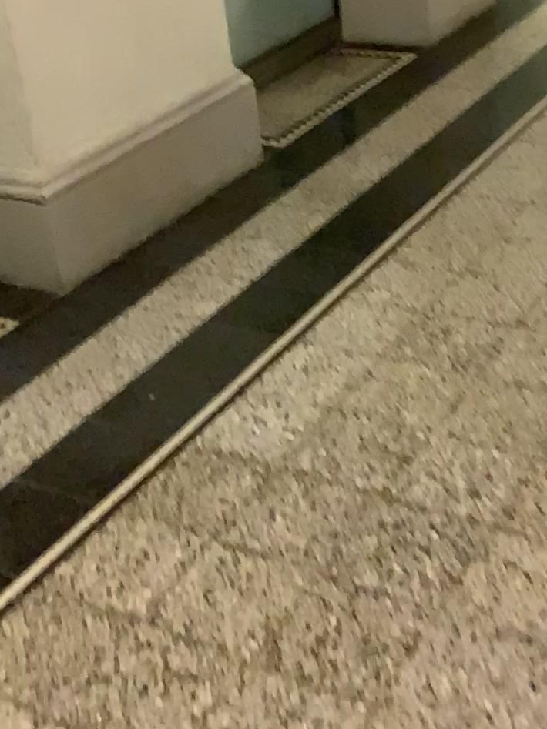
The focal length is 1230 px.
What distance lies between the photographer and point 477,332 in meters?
2.48

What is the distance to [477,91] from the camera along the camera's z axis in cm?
370

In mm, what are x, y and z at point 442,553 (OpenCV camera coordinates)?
(262, 288, 1938)

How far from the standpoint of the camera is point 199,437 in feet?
7.45

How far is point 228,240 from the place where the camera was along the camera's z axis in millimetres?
2987

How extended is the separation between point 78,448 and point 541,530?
33.3 inches

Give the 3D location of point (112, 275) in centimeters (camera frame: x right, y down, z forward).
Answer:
(-38, -21, 291)

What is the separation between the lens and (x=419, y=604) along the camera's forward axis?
6.06 feet

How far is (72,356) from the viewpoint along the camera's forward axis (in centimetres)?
259

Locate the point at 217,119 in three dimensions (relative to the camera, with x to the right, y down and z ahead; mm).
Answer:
(-155, -668, 3318)

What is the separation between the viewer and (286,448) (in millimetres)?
2214

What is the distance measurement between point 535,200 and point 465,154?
364 mm

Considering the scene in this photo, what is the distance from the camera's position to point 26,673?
1825 mm

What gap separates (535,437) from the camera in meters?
2.16
